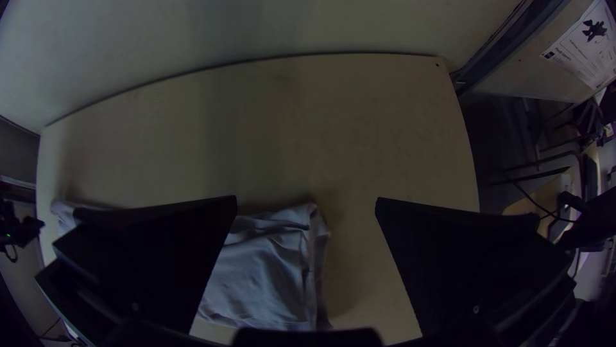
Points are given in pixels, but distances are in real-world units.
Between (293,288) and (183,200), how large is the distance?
199 millimetres

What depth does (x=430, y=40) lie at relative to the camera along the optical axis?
32.1 centimetres

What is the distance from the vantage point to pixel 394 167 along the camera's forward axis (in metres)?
0.298

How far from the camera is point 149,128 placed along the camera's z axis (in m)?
0.309

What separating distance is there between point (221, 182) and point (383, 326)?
1.092 ft

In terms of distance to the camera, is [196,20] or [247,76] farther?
[247,76]

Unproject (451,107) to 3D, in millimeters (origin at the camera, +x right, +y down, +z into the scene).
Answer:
(252, -68, 322)

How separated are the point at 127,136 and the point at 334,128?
14.47 inches

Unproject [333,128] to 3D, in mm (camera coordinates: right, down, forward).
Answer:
(37, -25, 311)

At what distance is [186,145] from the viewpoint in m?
0.302

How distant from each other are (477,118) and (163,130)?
2.751ft

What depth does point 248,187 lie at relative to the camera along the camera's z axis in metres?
0.289

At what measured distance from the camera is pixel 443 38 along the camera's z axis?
0.311m

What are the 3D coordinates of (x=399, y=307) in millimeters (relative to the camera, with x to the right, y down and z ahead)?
(141, 245, 248)

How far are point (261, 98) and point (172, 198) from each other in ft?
0.673

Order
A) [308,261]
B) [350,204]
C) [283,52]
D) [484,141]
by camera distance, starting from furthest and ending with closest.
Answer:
[484,141] > [283,52] > [350,204] > [308,261]

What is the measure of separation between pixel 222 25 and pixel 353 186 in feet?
0.965

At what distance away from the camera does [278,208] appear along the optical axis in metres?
0.284

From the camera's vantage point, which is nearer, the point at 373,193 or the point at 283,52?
the point at 373,193

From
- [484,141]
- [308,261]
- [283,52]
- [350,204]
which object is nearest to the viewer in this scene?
[308,261]

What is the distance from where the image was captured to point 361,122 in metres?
0.313

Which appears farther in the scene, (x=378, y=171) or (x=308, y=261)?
(x=378, y=171)

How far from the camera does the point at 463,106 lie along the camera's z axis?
58.2 cm
